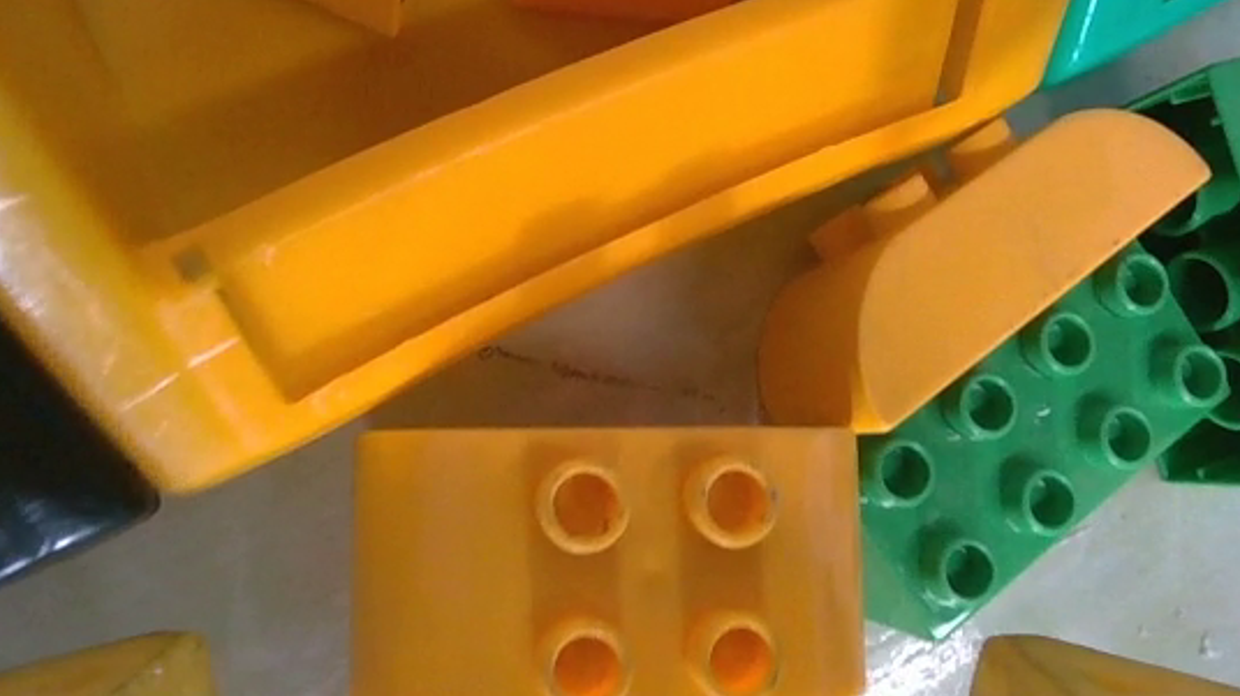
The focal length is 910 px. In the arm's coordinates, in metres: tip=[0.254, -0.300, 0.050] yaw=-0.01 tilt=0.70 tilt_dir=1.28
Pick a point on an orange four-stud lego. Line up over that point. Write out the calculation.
Orange four-stud lego: at (604, 583)
Going straight down, the gripper lands at: (591, 623)
Offset right in the picture ≈ 0.001 m
Offset up in the picture ≈ 0.004 m
Picture right, in the arm's axes = (cos(yaw), sin(yaw)) = (cos(-0.01), sin(-0.01)) = (1.000, -0.010)
Picture up, in the arm's axes = (-sin(yaw), cos(yaw)) = (0.010, 1.000)
Move = offset right × picture right + offset up × picture up = 0.001 × (1.000, -0.010) + 0.004 × (0.010, 1.000) = (0.001, 0.004) m
Target = tip + move = (0.254, -0.300) + (0.001, 0.004) = (0.255, -0.296) m
Length of the move = √(0.001² + 0.004²) = 0.004 m
Lined up before the move (within 0.02 m)? 0.004 < 0.02, so yes
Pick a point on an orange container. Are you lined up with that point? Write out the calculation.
Orange container: at (604, 227)
Going straight down, the gripper lands at: (591, 623)
Offset right in the picture ≈ 0.002 m
Offset up in the picture ≈ 0.043 m
Picture right, in the arm's axes = (cos(yaw), sin(yaw)) = (cos(-0.01), sin(-0.01)) = (1.000, -0.010)
Picture up, in the arm's axes = (-sin(yaw), cos(yaw)) = (0.010, 1.000)
Move = offset right × picture right + offset up × picture up = 0.002 × (1.000, -0.010) + 0.043 × (0.010, 1.000) = (0.002, 0.043) m
Target = tip + move = (0.254, -0.300) + (0.002, 0.043) = (0.256, -0.257) m
Length of the move = √(0.002² + 0.043²) = 0.043 m
Lined up (within 0.02 m)? 0.043 ≥ 0.02, so no
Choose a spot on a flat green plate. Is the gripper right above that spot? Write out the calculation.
Flat green plate: at (1021, 456)
Going straight down, the gripper lands at: (591, 623)
Offset right in the picture ≈ 0.066 m
Offset up in the picture ≈ 0.019 m
Picture right, in the arm's axes = (cos(yaw), sin(yaw)) = (cos(-0.01), sin(-0.01)) = (1.000, -0.010)
Picture up, in the arm's axes = (-sin(yaw), cos(yaw)) = (0.010, 1.000)
Move = offset right × picture right + offset up × picture up = 0.066 × (1.000, -0.010) + 0.019 × (0.010, 1.000) = (0.066, 0.018) m
Target = tip + move = (0.254, -0.300) + (0.066, 0.018) = (0.320, -0.282) m
Length of the move = √(0.066² + 0.018²) = 0.068 m
Lined up (within 0.02 m)? 0.068 ≥ 0.02, so no
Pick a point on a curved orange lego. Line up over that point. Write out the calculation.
Curved orange lego: at (975, 260)
Going straight down, the gripper lands at: (591, 623)
Offset right in the picture ≈ 0.052 m
Offset up in the picture ≈ 0.044 m
Picture right, in the arm's axes = (cos(yaw), sin(yaw)) = (cos(-0.01), sin(-0.01)) = (1.000, -0.010)
Picture up, in the arm's axes = (-sin(yaw), cos(yaw)) = (0.010, 1.000)
Move = offset right × picture right + offset up × picture up = 0.052 × (1.000, -0.010) + 0.044 × (0.010, 1.000) = (0.052, 0.043) m
Target = tip + move = (0.254, -0.300) + (0.052, 0.043) = (0.306, -0.257) m
Length of the move = √(0.052² + 0.043²) = 0.067 m
Lined up before the move (within 0.02 m)? 0.067 ≥ 0.02, so no
